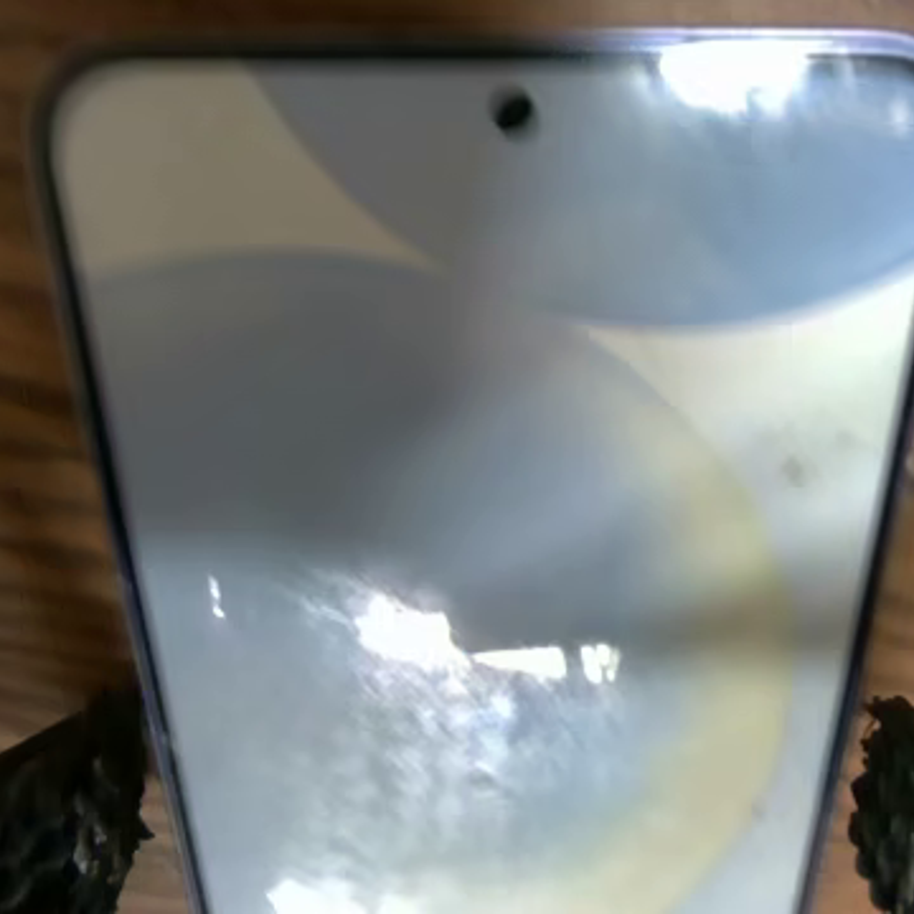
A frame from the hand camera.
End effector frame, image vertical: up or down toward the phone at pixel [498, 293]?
up
